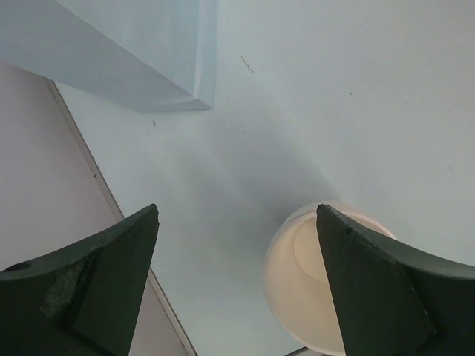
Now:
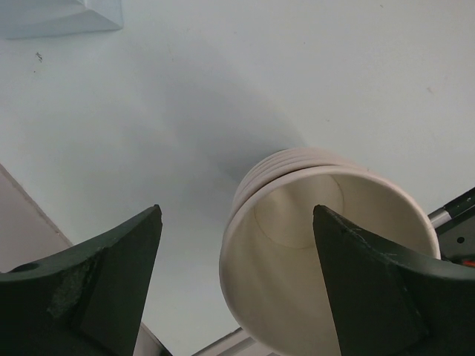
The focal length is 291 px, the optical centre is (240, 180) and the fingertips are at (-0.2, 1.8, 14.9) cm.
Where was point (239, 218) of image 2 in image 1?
[278, 244]
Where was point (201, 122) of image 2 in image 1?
[259, 176]
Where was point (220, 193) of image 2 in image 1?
[267, 235]
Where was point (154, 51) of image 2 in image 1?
[232, 124]
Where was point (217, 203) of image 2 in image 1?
[263, 243]
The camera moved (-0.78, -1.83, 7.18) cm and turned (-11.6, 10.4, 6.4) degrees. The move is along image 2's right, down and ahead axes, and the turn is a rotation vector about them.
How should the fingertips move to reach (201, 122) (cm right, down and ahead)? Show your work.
Match in image 1: (259, 176)
Lens distortion: small
With the camera's turn undone = (259, 176) rotated by (11.6, -10.4, -6.4) degrees = (202, 117)
Shift in y = 117 - 122 = -5 px, too small to triangulate
Depth by eye: about 25.9 cm
Right of the camera = (x - centre x) * depth / focal length = (201 - 240) * 25.9 / 291 = -3.5 cm
Down from the camera = (y - centre y) * depth / focal length = (122 - 180) * 25.9 / 291 = -5.2 cm
Offset = (right, down, depth) - fingertips = (-3.5, -5.2, 25.9) - (-0.2, 1.8, 14.9) = (-3.3, -7.0, 11.0) cm
Would closing now pinch that exact spot? no
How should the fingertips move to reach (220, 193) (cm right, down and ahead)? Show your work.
Match in image 1: (267, 235)
Lens distortion: small
With the camera's turn undone = (267, 235) rotated by (11.6, -10.4, -6.4) degrees = (217, 175)
Shift in y = 175 - 193 = -18 px
Pixels from centre = 175 - 180 = -5 px
Depth = (focal length * move down - pixels from centre * move ahead) / shift = (291 * (-1.83) - (-5) * 7.18) / (-18) = (-532.53 - (-35.9)) / (-18) = -496.63 / (-18) = 27.6 cm
Right of the camera = (x - centre x) * depth / focal length = (220 - 240) * 27.6 / 291 = -1.9 cm
Down from the camera = (y - centre y) * depth / focal length = (193 - 180) * 27.6 / 291 = 1.2 cm
Offset = (right, down, depth) - fingertips = (-1.9, 1.2, 27.6) - (-0.2, 1.8, 14.9) = (-1.7, -0.6, 12.7) cm
Would closing now pinch that exact spot? no
